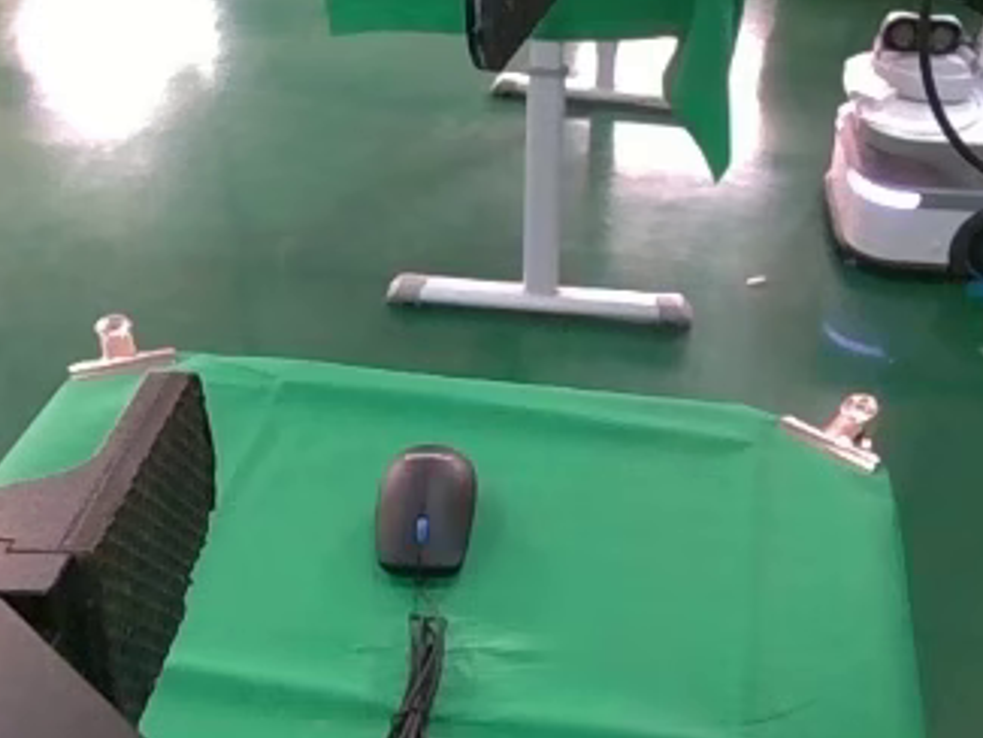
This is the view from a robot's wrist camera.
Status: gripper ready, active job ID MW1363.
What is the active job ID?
The active job ID is MW1363.
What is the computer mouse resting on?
The mouse is resting on a table covered with a green cloth.
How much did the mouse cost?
Can't tell from the photo.
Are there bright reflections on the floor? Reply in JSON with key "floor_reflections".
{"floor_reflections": true}
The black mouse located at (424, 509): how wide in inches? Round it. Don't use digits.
Two inches.
